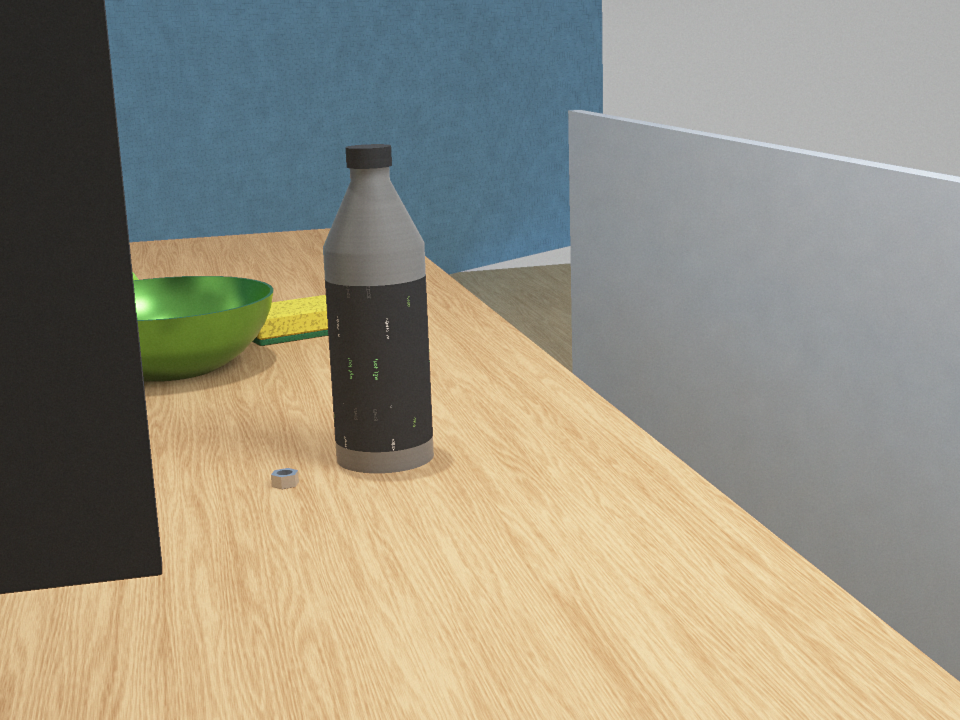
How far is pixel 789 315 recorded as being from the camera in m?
1.346

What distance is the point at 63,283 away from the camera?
491 millimetres

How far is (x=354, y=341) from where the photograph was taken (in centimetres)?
85.3

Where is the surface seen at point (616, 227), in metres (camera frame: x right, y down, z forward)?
(0.192, -0.187, 1.835)

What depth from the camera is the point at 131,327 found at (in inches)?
19.69

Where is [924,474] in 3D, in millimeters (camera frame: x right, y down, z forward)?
(385, 99, 1127)

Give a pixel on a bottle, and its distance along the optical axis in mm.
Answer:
[377,323], 847 mm

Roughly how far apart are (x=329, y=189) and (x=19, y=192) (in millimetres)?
4681

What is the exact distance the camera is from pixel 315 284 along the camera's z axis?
152.2 centimetres

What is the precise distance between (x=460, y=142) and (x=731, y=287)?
4.238 m

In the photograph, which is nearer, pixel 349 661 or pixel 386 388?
pixel 349 661

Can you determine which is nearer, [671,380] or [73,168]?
[73,168]

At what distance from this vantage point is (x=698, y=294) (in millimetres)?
1572

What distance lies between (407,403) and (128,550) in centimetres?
36.1

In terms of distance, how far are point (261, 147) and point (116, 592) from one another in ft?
14.010

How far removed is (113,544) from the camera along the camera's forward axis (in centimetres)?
51.9

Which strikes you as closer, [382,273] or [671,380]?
[382,273]

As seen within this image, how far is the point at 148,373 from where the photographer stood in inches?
43.21
